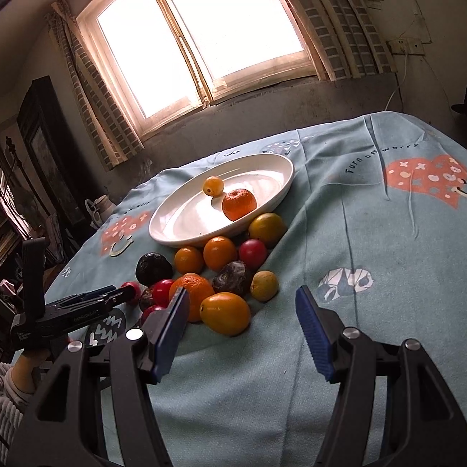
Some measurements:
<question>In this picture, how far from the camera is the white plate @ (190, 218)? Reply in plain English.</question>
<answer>The white plate @ (190, 218) appears at a camera distance of 378 millimetres.</answer>
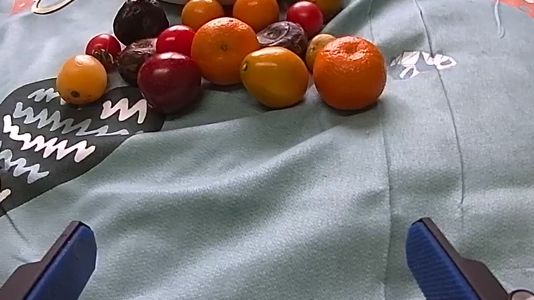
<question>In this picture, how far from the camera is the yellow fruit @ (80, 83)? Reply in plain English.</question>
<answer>The yellow fruit @ (80, 83) appears at a camera distance of 250 millimetres.</answer>
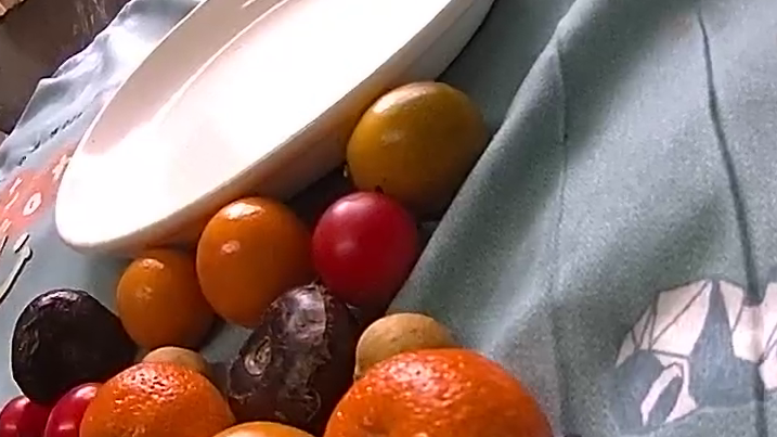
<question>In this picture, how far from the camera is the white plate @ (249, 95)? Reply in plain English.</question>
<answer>The white plate @ (249, 95) appears at a camera distance of 313 millimetres.</answer>
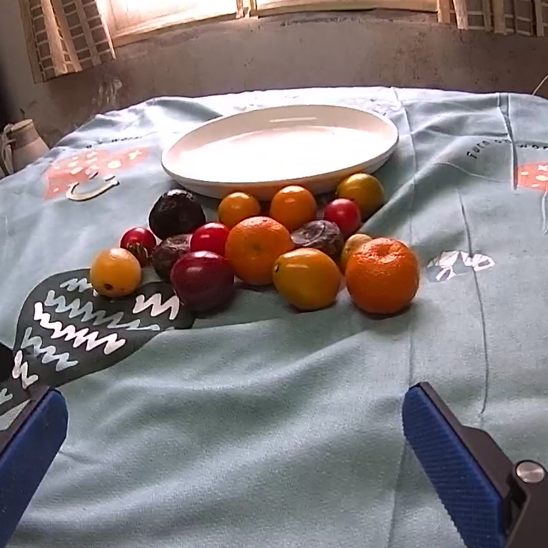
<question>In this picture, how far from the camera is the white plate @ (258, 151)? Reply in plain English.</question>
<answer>The white plate @ (258, 151) appears at a camera distance of 464 millimetres.</answer>
